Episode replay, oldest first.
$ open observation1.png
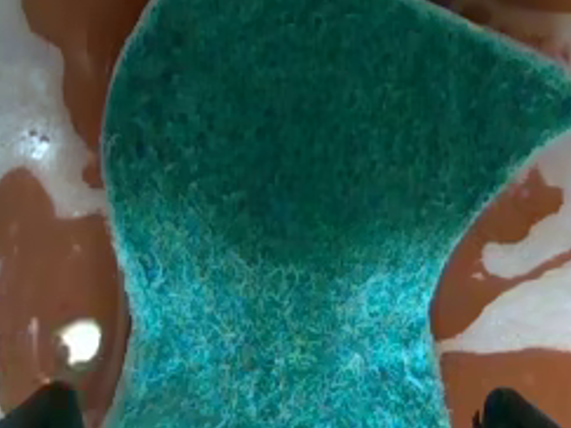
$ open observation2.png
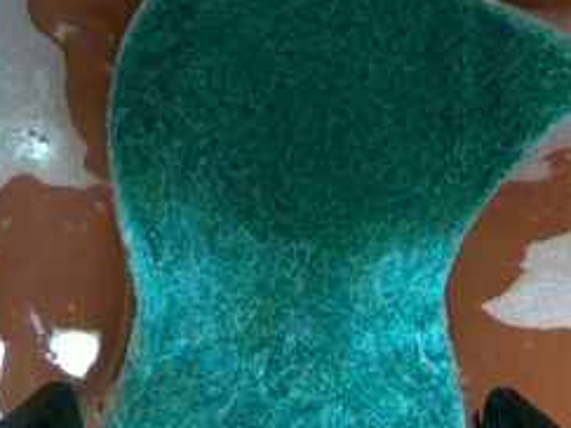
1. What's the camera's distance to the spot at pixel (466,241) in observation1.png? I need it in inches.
5.7 inches.
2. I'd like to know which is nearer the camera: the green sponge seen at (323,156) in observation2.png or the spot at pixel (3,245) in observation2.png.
The green sponge seen at (323,156) in observation2.png.
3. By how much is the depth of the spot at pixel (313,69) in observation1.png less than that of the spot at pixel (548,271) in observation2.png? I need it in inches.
1.4 inches.
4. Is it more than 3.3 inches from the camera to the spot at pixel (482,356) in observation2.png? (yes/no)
Yes.
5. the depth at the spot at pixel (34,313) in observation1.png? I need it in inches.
5.6 inches.
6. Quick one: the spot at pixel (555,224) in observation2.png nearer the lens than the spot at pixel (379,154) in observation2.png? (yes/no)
No.
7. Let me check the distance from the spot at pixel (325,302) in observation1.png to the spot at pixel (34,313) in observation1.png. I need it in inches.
2.3 inches.
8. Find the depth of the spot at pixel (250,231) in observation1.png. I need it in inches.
4.5 inches.
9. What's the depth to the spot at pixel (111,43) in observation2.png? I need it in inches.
5.2 inches.
